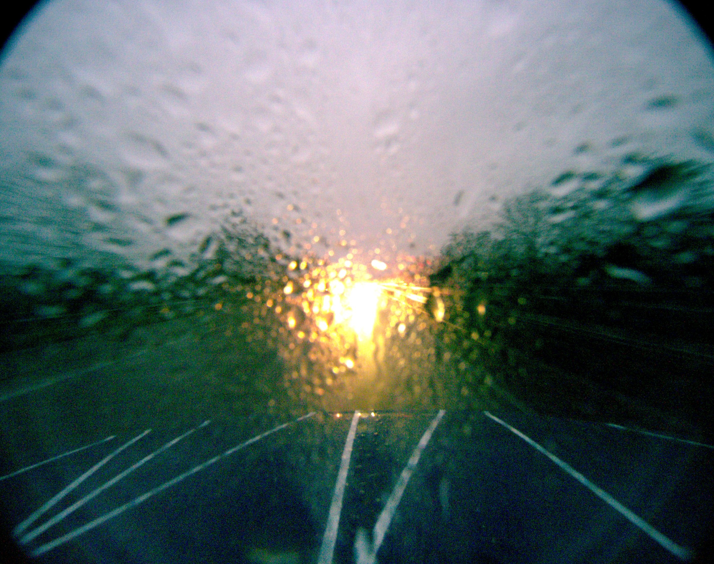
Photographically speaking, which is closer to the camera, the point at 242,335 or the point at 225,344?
the point at 225,344

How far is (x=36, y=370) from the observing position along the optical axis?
5451 millimetres

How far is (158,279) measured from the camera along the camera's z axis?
40.2m

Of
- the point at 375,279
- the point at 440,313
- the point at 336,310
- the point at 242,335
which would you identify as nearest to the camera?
the point at 242,335

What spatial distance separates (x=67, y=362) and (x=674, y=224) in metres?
29.9

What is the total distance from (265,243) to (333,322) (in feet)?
94.6

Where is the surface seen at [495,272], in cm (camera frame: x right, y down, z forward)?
(2098, -185, 3824)

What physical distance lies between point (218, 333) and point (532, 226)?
3196cm

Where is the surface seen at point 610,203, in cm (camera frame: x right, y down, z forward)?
(2127, -690, 2120)

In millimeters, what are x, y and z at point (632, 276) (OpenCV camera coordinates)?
(21331, -680, 19533)

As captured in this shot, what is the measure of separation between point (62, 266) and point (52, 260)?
100cm

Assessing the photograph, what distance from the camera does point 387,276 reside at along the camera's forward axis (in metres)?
62.6

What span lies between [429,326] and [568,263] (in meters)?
27.1

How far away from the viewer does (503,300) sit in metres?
7.64

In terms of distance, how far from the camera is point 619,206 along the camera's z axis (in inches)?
829

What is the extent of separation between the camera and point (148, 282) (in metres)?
41.1

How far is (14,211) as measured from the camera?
31.4 ft

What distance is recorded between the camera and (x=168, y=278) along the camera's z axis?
134ft

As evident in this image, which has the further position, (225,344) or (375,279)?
(375,279)

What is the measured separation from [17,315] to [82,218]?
14.7m

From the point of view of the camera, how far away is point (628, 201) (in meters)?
18.2

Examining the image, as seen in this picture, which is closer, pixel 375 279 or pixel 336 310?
pixel 336 310

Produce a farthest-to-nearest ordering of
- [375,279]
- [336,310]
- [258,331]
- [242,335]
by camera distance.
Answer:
[375,279] → [336,310] → [258,331] → [242,335]
